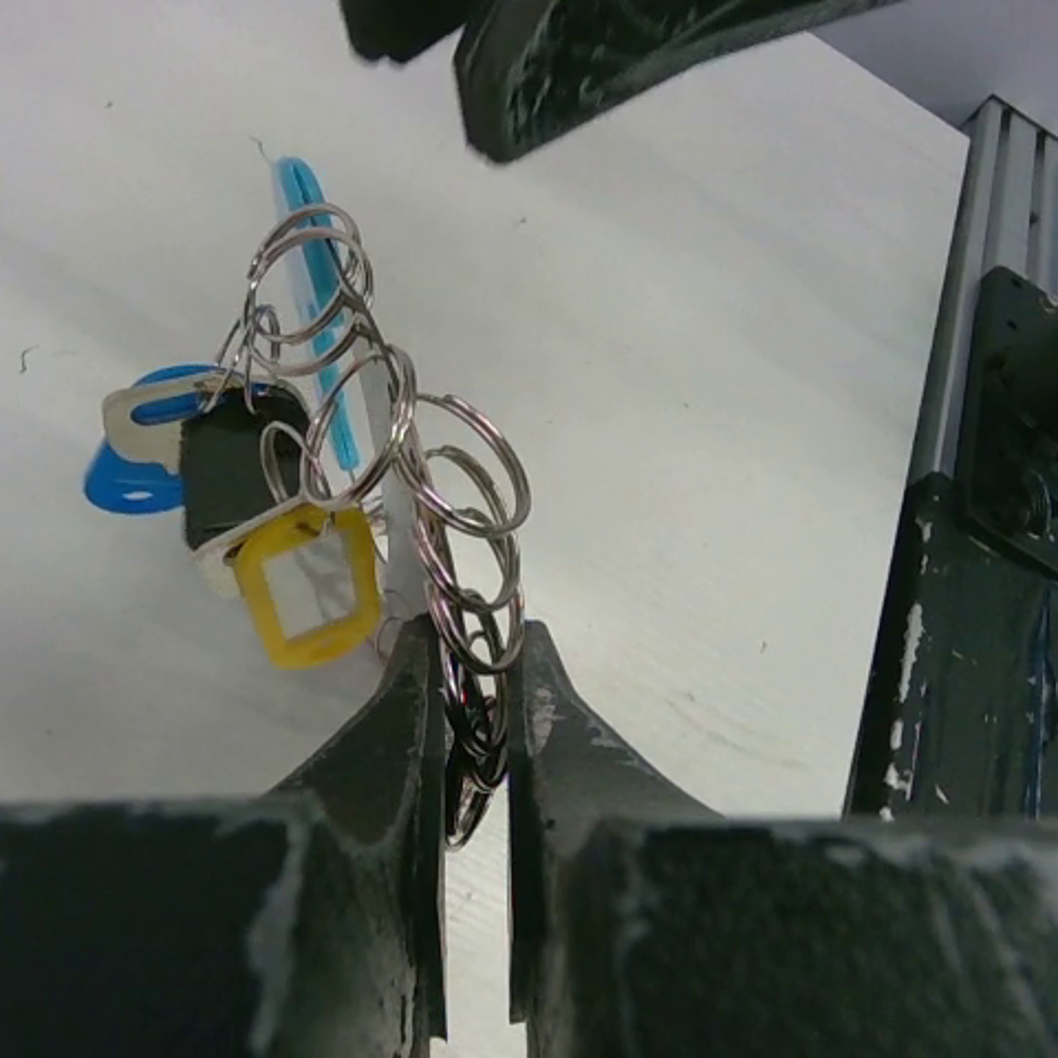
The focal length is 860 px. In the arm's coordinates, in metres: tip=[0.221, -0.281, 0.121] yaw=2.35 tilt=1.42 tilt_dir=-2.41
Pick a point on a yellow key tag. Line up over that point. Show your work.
Yellow key tag: pixel (307, 571)
Spot straight below the gripper: (368, 790)
Offset right in the image ≈ -0.030 m
Offset up in the image ≈ 0.011 m
Image right, in the arm's axes = (cos(yaw), sin(yaw)) = (cos(2.35), sin(2.35)) = (-0.703, 0.711)
Image up, in the arm's axes = (-sin(yaw), cos(yaw)) = (-0.711, -0.703)
Move = offset right · image right + offset up · image up = -0.030 · (-0.703, 0.711) + 0.011 · (-0.711, -0.703) = (0.013, -0.029) m
Goal = tip + move = (0.221, -0.281) + (0.013, -0.029) = (0.234, -0.310) m
Length of the move = √(0.013² + (-0.029)²) = 0.032 m
Lined up to begin with (within 0.02 m)? 0.032 ≥ 0.02, so no
